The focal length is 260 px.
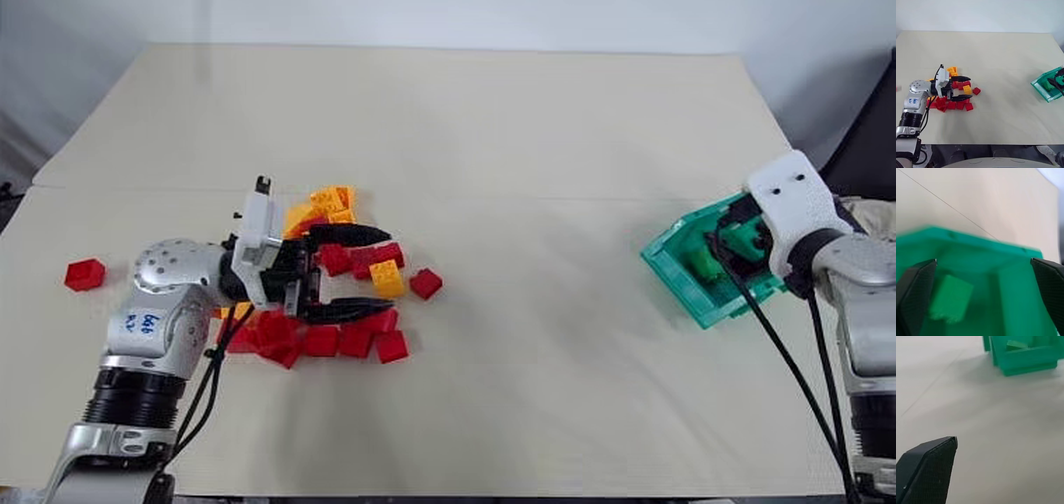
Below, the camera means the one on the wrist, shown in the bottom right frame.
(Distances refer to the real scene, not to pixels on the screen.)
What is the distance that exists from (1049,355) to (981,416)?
0.18 meters

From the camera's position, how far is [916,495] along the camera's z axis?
6.8 cm

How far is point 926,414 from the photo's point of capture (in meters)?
0.38

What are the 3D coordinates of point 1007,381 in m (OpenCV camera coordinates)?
(0.047, -0.065, 0.443)

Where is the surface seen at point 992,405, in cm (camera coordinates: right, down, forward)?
(1.9, -2.0, 37.4)

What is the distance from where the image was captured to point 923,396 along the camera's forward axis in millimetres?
439

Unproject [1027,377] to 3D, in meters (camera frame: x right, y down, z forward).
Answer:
(0.082, -0.075, 0.445)

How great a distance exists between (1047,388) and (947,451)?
334 mm

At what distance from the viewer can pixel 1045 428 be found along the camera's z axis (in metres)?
0.30

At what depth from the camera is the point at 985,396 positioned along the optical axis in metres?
0.40

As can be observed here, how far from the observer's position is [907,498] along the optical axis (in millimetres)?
64

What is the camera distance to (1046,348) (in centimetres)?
43.3

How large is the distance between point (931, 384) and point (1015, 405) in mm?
180

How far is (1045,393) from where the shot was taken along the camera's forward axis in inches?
15.17

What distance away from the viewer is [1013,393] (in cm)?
40.1
